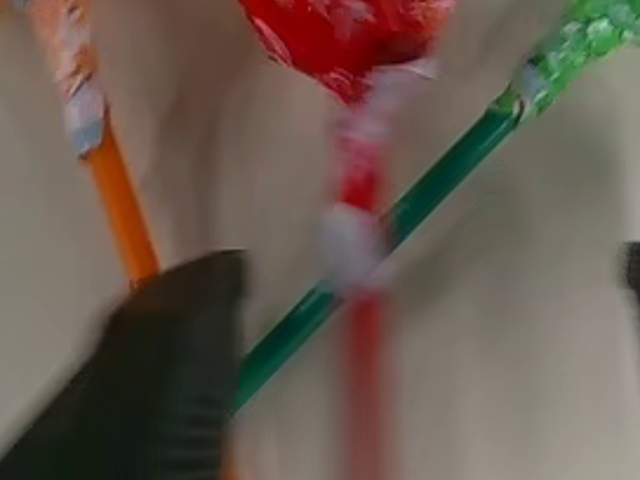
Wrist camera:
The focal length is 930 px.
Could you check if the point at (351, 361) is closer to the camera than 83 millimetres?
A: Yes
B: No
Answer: B: No
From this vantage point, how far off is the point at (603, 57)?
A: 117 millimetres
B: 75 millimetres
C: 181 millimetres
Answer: A: 117 millimetres
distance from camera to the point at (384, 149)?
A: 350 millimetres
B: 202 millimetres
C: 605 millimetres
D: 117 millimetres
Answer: D: 117 millimetres
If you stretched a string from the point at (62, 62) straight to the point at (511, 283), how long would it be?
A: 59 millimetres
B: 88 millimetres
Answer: A: 59 millimetres
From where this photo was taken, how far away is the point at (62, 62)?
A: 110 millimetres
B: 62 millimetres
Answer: A: 110 millimetres
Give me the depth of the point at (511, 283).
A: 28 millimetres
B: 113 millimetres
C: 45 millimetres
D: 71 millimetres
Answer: B: 113 millimetres
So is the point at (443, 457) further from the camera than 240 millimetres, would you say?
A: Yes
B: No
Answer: B: No
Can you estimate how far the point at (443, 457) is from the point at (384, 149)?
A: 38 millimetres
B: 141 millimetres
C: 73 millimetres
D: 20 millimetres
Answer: A: 38 millimetres
